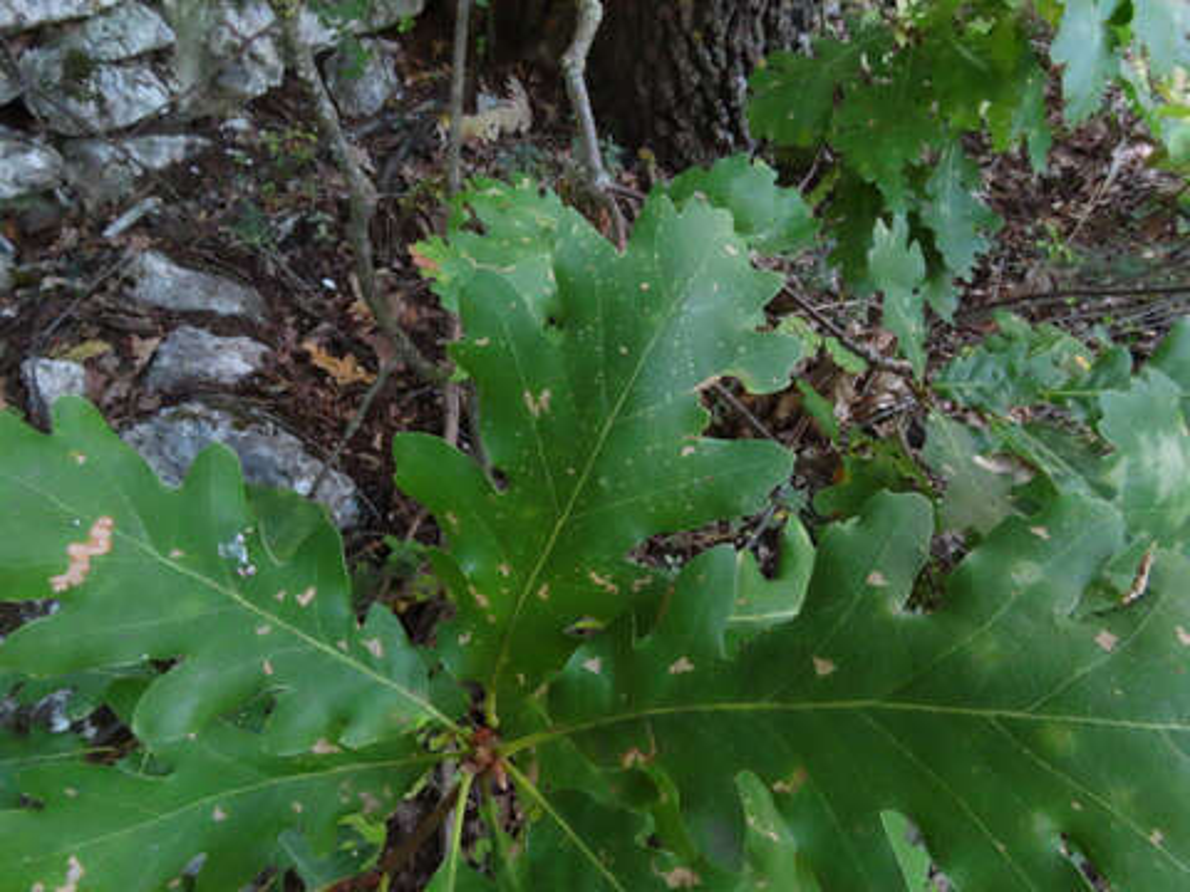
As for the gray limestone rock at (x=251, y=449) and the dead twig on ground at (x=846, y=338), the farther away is the gray limestone rock.
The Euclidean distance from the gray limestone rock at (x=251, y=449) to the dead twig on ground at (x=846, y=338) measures 450 mm.
